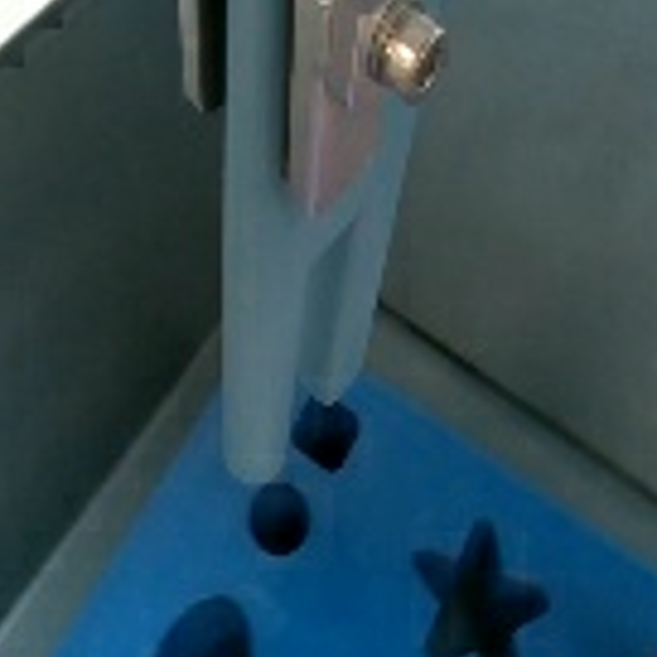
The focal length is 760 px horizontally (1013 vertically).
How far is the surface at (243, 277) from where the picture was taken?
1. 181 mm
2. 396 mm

1.

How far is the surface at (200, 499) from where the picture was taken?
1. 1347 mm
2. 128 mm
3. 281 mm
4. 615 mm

3.

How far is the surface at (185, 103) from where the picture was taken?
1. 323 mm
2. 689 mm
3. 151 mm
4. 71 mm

1.

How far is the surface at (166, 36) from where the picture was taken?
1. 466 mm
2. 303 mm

2.

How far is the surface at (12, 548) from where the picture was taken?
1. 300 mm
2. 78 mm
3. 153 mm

1.

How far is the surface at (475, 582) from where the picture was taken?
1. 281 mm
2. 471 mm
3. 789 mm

1.

